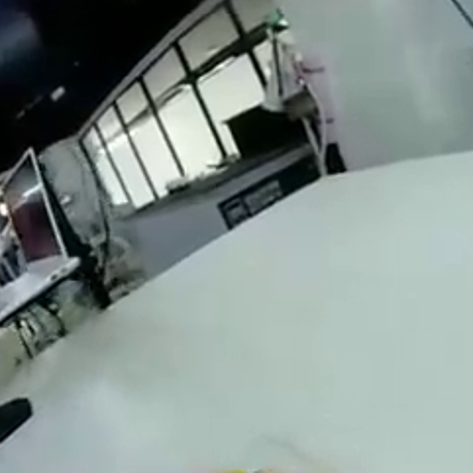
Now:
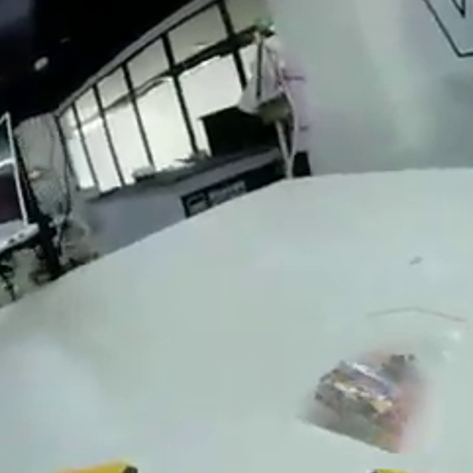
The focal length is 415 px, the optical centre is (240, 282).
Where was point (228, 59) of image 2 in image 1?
[244, 59]
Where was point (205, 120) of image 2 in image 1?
[229, 124]
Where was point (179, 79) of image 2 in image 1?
[197, 85]
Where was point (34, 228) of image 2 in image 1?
[75, 261]
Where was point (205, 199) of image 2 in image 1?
[242, 204]
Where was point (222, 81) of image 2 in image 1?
[241, 82]
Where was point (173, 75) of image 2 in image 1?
[191, 82]
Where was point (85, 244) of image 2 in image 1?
[127, 262]
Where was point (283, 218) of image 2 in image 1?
[328, 221]
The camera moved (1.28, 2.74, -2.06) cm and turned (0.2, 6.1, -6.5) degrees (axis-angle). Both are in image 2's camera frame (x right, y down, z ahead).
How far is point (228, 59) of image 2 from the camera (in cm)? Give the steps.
In image 1: (244, 59)
Lens distortion: too large to triangulate
Depth ~ 368.6 cm
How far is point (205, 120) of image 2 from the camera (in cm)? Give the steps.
In image 1: (229, 124)
Lens distortion: too large to triangulate
Depth ~ 389.8 cm
